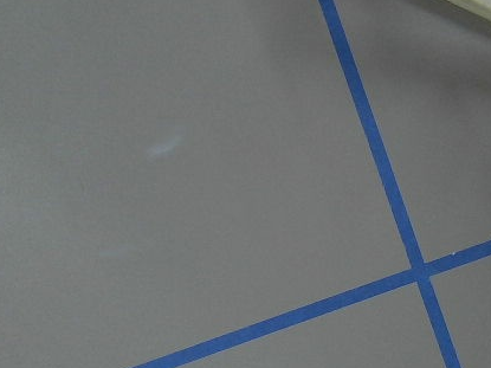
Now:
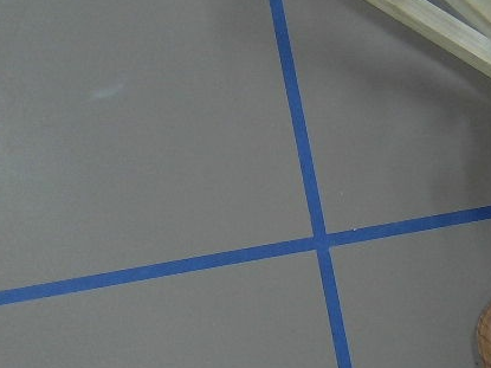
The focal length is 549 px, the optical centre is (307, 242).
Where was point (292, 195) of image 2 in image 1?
[382, 228]
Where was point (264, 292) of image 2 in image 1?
[370, 335]
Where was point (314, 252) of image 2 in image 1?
[414, 285]
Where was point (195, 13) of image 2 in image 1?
[243, 39]
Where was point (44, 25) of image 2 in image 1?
[79, 80]
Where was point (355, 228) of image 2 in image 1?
[453, 252]
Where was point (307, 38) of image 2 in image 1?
[370, 48]
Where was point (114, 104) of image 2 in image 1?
[175, 159]
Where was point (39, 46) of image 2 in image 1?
[80, 106]
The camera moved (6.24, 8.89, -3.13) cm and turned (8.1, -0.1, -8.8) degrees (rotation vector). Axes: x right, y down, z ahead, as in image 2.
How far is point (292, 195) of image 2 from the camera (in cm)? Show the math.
In image 1: (382, 228)
Lens distortion: small
Without the rotation = (382, 228) rotated by (-8.1, 0.1, 8.8) degrees = (379, 317)
Parallax in y = 317 - 195 = 122 px
Pixels from centre = 317 - 242 = 75 px
Depth = (focal length * move down - pixels from centre * move ahead) / parallax = (549 * 8.89 - 75 * (-3.13)) / 122 = (4880.61 - (-234.75)) / 122 = 5115.36 / 122 = 41.9 cm
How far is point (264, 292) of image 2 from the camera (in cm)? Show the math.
In image 1: (370, 335)
Lens distortion: small
Without the rotation = (370, 335) rotated by (-8.1, 0.1, 8.8) degrees = (352, 426)
Parallax in y = 426 - 292 = 134 px
Pixels from centre = 426 - 242 = 184 px
Depth = (focal length * move down - pixels from centre * move ahead) / parallax = (549 * 8.89 - 184 * (-3.13)) / 134 = (4880.61 - (-575.92)) / 134 = 5456.53 / 134 = 40.7 cm
